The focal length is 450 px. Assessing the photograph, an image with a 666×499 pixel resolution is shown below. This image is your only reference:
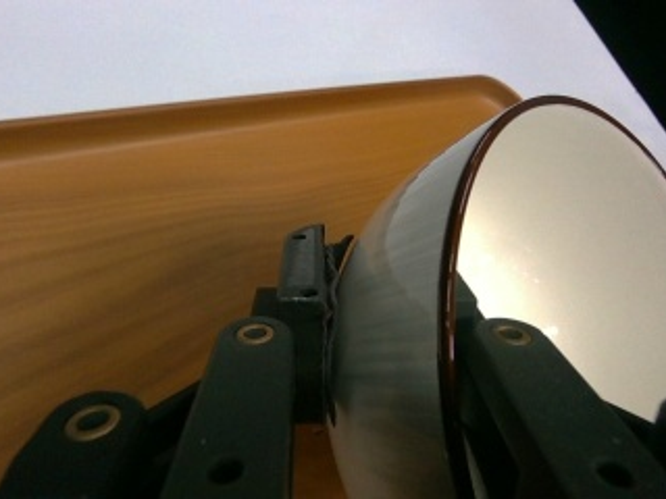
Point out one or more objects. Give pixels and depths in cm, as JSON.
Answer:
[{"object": "tray", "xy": [80, 227], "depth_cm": 14.7}, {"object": "bowl", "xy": [538, 281], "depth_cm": 17.5}]

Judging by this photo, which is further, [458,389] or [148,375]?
[148,375]

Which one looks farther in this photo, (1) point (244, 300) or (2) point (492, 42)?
(2) point (492, 42)

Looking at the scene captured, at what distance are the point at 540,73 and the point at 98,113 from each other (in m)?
0.33

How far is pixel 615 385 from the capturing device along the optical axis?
0.17m

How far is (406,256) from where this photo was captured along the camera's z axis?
0.273 feet

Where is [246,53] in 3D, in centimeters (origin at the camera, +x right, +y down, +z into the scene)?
(-4.3, -9.7, 22.0)

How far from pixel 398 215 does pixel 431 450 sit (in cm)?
4.4

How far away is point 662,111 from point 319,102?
429mm

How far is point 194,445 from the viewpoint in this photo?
2.01 inches

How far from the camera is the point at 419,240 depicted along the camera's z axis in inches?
3.26

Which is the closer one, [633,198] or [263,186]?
[633,198]

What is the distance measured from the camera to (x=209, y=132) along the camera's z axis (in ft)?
0.61

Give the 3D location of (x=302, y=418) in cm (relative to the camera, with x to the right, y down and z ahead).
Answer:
(-0.5, 3.0, 7.8)

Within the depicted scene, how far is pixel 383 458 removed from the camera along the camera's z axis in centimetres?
7.8

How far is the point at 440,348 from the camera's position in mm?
72

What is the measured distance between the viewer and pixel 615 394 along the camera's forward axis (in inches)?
6.56

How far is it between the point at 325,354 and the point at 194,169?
0.12 m
